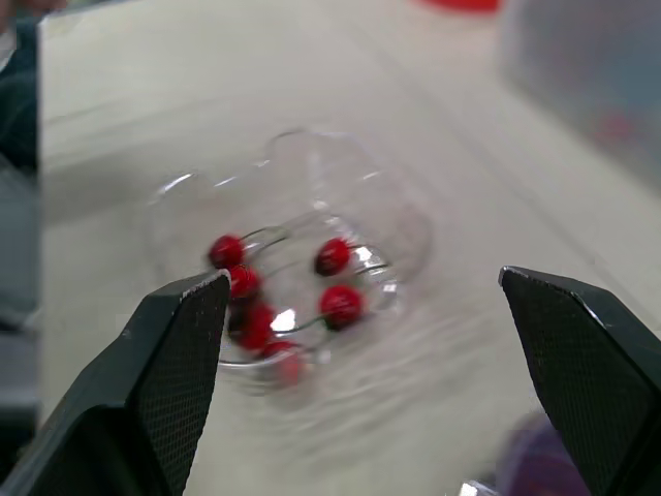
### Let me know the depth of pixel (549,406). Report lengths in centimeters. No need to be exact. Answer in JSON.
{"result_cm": 8}

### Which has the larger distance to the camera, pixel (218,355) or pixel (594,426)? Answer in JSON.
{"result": "pixel (218,355)"}

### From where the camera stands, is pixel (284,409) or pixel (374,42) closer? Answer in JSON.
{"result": "pixel (284,409)"}

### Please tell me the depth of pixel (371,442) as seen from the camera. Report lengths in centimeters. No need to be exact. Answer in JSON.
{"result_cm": 24}

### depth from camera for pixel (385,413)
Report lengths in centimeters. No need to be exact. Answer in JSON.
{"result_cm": 25}

